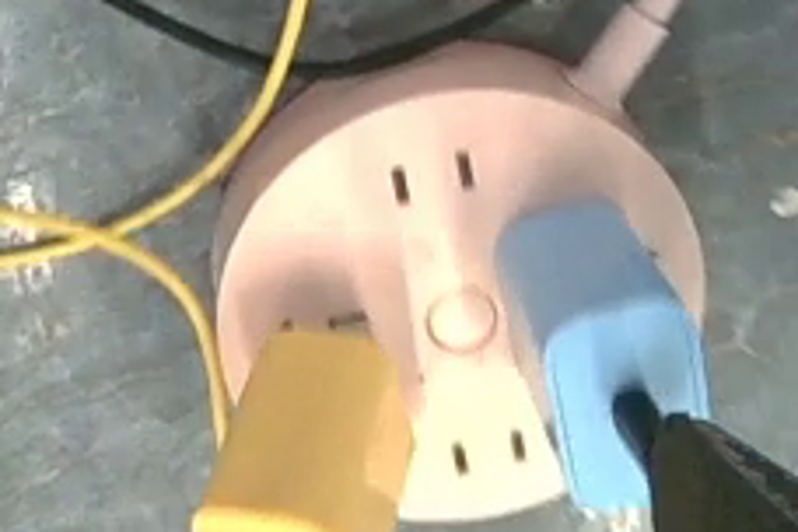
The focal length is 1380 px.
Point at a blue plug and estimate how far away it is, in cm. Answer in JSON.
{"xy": [617, 351], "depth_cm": 23.5}
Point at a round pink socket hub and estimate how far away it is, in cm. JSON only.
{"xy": [376, 197], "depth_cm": 26.6}
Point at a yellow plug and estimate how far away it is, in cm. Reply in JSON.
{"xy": [306, 491], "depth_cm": 23.5}
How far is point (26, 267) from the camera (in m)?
0.299
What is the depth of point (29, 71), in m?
0.279
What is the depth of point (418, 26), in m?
0.279
